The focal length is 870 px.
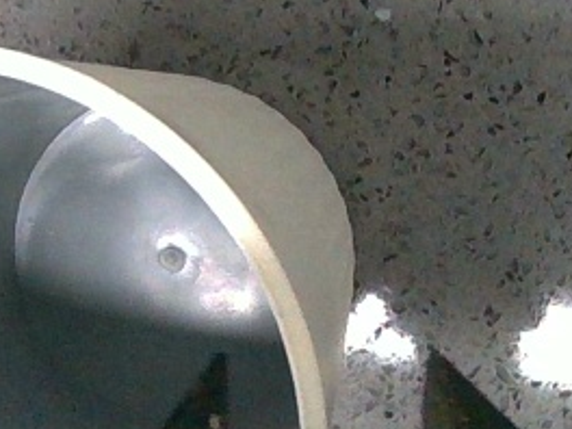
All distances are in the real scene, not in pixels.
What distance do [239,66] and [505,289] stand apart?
0.070 meters

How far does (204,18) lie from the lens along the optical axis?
0.177 meters

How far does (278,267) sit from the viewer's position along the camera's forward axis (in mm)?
88

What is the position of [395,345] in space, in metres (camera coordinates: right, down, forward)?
(0.022, 0.027, 0.182)

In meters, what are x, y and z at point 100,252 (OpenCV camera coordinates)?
(-0.040, 0.008, 0.183)

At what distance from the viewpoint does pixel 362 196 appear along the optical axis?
0.178 meters

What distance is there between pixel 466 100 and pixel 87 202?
3.18 inches

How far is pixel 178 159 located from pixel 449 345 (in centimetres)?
10.7

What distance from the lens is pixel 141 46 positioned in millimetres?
180

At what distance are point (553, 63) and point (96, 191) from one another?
9.6cm

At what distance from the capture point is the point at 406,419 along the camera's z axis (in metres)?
0.184

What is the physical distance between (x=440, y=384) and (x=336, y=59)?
94 mm

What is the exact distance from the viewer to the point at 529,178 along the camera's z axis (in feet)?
0.565

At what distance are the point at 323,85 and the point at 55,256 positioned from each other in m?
0.068

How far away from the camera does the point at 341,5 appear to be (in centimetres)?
17.2

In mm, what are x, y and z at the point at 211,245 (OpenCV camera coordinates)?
(-16, 6, 179)

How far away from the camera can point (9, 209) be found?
176 millimetres

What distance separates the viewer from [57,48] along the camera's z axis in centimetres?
18.3
